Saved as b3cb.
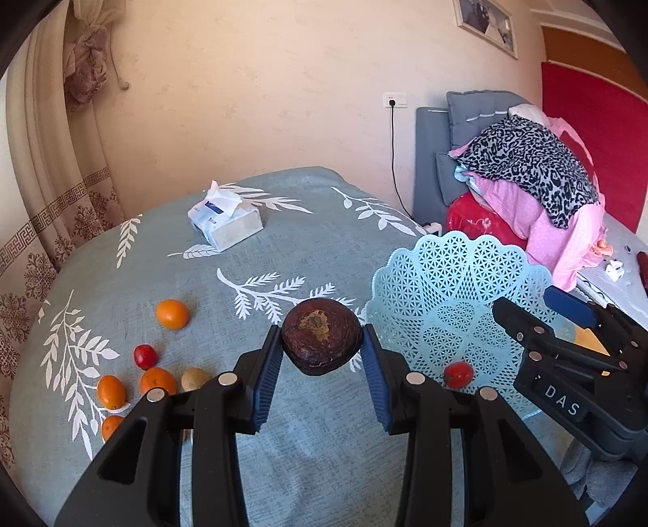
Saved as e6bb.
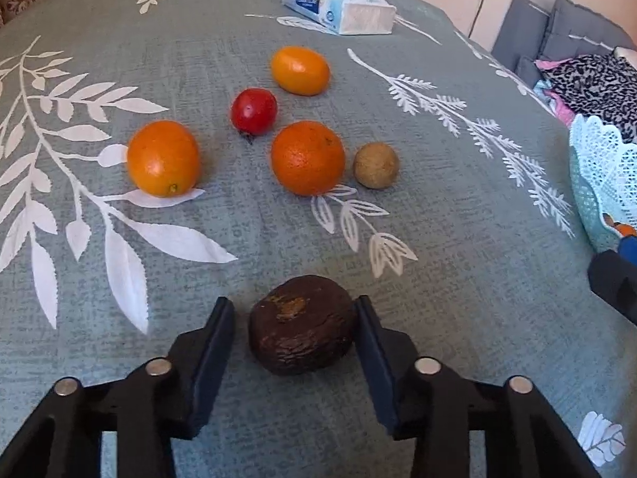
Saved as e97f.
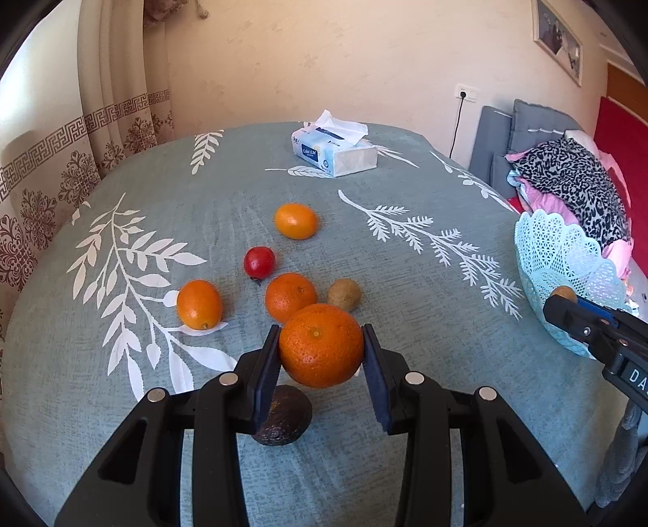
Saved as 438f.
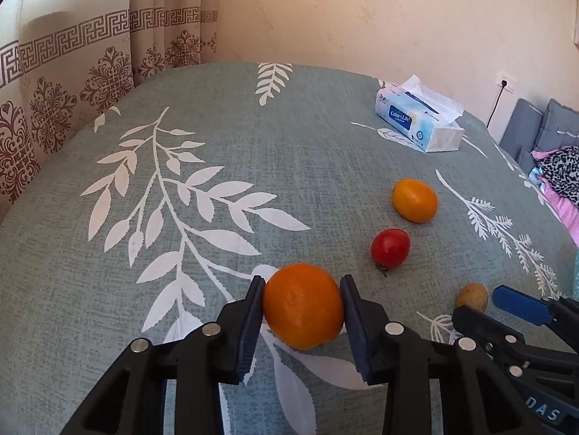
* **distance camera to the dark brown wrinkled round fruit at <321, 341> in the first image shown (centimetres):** 10.5
